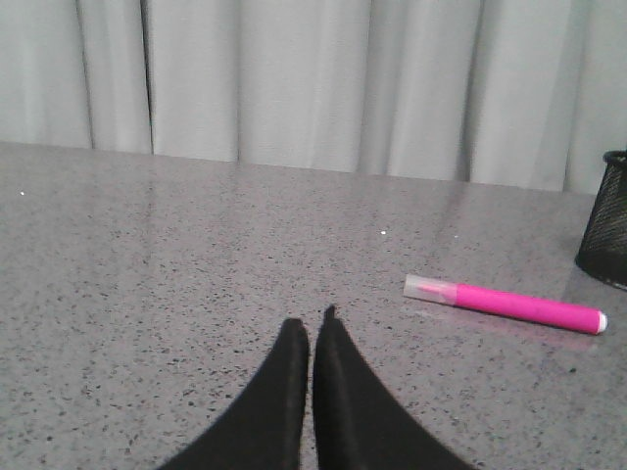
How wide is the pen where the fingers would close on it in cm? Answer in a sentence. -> It measures about 1.6 cm.
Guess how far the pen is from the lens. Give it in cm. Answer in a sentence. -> It's roughly 32.1 cm from the lens.
